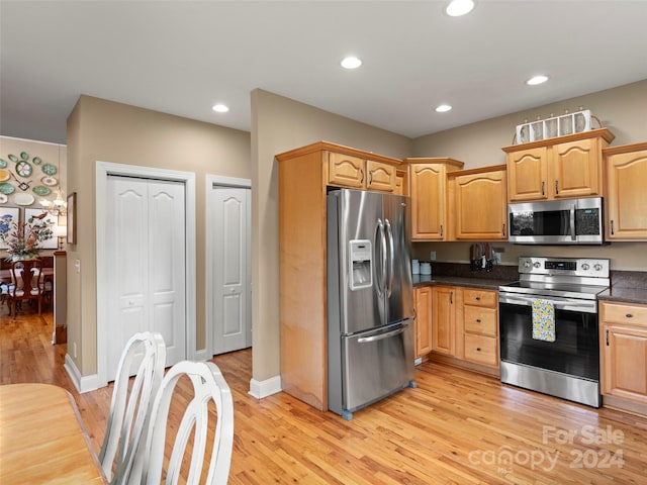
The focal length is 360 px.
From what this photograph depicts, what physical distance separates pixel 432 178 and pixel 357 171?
1.35 meters

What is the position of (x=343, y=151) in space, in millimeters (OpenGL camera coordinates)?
(165, 766, -3043)

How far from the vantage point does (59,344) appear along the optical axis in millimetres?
4836

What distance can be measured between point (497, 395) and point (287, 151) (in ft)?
9.45

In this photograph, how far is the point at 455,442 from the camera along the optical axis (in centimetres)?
246

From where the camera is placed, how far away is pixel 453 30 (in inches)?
94.2

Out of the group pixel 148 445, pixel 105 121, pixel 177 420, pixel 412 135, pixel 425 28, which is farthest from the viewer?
pixel 412 135

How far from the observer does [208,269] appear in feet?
13.7

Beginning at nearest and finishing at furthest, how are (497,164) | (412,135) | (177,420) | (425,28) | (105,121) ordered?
(425,28) → (177,420) → (105,121) → (497,164) → (412,135)

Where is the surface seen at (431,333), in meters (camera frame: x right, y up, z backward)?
(1.18, -1.00, -3.97)

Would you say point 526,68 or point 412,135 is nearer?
point 526,68

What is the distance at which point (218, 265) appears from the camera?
432cm

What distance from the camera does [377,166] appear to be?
3.38m

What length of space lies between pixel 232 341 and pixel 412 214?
265cm

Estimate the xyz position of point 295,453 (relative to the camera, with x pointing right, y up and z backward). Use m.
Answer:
(-0.18, -1.37, -2.36)

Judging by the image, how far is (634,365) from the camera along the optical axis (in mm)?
2727

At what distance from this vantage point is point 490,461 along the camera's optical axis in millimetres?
2246

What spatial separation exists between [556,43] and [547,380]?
2.68 meters

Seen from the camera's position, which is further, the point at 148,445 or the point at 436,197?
the point at 436,197

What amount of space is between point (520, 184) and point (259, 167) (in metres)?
2.51

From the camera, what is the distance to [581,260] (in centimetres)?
343

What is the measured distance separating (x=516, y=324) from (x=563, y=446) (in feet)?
3.69

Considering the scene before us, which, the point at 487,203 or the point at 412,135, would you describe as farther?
the point at 412,135
